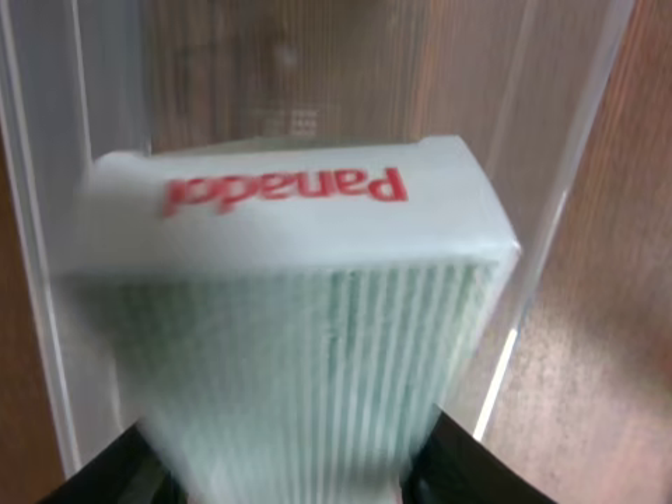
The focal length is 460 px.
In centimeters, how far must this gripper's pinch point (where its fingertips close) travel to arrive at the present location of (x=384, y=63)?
15.4

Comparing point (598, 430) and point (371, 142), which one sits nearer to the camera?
point (371, 142)

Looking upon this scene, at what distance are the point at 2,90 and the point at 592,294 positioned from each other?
307 millimetres

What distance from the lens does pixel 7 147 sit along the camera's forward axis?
18.4 centimetres

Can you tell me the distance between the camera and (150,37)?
0.176 meters

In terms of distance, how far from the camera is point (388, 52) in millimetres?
193

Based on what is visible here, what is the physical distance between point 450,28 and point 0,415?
0.996 feet

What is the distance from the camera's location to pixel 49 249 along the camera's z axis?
0.673 feet

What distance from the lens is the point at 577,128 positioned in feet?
0.724

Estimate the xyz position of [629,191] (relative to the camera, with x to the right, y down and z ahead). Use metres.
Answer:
(0.147, -0.031, 0.239)

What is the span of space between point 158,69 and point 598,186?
21.4cm

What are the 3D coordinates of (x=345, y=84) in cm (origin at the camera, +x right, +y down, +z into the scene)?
(0.4, -7.2, 19.6)

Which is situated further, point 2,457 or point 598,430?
point 598,430

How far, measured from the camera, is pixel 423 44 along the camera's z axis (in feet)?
0.637

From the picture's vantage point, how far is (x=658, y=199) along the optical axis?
24.4 cm

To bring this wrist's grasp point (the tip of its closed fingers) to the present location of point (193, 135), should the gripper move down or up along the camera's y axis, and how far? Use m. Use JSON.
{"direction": "up", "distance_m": 0.085}

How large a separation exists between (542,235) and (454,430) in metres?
0.192

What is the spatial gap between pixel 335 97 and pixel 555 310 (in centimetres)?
17.2

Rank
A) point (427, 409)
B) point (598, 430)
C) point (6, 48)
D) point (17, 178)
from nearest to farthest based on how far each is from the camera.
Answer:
1. point (427, 409)
2. point (6, 48)
3. point (17, 178)
4. point (598, 430)

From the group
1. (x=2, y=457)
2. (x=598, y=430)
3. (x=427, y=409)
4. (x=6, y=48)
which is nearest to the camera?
(x=427, y=409)

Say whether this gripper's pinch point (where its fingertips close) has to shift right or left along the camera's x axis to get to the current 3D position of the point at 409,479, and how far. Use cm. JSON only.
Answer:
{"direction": "right", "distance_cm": 2.2}

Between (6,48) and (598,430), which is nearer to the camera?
(6,48)

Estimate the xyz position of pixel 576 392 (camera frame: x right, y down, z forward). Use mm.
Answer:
(149, 88, 294)

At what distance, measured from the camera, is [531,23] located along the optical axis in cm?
19.8

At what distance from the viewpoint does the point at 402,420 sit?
6.9 centimetres

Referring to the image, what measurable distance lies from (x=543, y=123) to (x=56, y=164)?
0.726 feet

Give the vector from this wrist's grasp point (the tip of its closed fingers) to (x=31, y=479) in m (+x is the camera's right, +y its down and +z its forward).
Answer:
(-0.178, 0.106, 0.167)
